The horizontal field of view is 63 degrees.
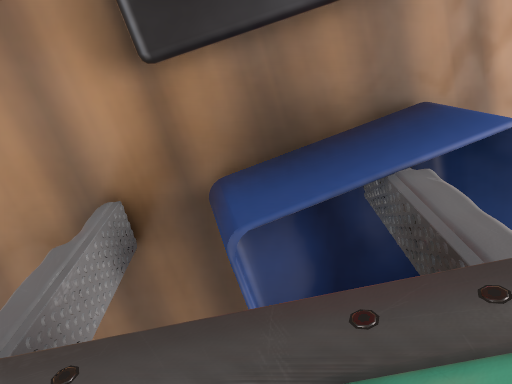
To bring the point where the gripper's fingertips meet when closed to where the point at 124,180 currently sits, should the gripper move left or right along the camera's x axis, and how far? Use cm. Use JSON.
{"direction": "left", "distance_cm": 5.3}

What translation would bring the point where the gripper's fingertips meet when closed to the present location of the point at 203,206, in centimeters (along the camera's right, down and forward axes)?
(-2.0, 0.3, 1.0)

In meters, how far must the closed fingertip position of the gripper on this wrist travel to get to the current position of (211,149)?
0.027

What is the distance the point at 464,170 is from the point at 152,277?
157 millimetres

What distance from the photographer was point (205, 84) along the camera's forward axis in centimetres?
17.9

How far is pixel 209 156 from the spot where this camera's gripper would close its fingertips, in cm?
2.5

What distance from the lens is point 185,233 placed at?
19.8cm

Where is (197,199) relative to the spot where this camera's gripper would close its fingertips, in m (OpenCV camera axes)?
(-0.022, 0.000, 0.009)

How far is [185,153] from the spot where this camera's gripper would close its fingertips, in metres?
0.033

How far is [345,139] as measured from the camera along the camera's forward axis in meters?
0.183

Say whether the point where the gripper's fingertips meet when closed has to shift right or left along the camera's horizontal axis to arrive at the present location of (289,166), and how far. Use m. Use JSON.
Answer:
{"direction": "right", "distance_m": 0.019}

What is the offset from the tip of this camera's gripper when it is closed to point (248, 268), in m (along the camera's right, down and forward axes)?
(0.002, 0.035, 0.022)

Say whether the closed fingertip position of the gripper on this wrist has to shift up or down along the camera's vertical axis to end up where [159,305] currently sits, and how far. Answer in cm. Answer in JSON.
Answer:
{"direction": "down", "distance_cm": 5.3}

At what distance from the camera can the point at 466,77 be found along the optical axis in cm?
20.5

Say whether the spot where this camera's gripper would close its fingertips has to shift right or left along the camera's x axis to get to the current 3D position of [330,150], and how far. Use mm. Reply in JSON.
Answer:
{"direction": "right", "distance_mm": 37}

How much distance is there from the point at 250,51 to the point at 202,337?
13.7 centimetres

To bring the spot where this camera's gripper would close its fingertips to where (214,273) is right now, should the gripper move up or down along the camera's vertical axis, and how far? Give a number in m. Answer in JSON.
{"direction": "down", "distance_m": 0.038}

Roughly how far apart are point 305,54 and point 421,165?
0.083 meters

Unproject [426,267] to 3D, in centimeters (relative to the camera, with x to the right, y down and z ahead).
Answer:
(4.9, 2.2, 11.9)

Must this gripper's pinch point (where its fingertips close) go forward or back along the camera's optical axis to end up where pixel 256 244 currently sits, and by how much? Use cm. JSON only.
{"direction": "forward", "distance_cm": 2.0}
